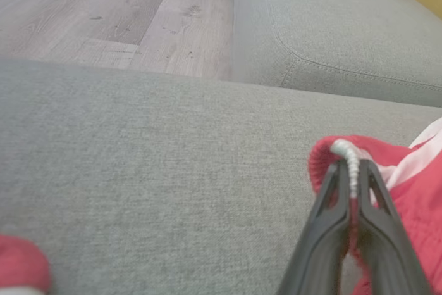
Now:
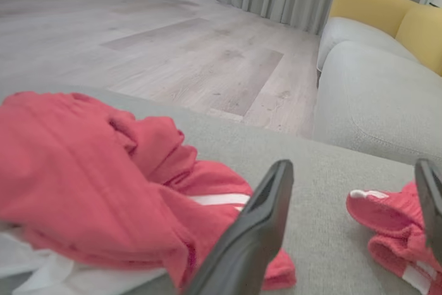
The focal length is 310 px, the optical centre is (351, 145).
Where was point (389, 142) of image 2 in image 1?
[334, 67]
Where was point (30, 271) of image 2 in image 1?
out of view
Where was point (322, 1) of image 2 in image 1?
out of view
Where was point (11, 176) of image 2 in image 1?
out of view
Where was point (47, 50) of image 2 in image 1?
out of view
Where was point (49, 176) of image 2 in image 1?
out of view
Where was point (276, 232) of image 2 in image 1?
on the gripper
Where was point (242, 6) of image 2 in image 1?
out of view
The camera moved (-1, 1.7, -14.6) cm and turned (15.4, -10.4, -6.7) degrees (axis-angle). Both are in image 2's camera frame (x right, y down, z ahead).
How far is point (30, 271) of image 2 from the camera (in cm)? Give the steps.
Same point in image 1: out of view, so can't triangulate
Depth ≈ 14.7 cm
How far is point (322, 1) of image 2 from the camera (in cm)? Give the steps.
Same point in image 1: out of view, so can't triangulate
Depth ≈ 331.1 cm
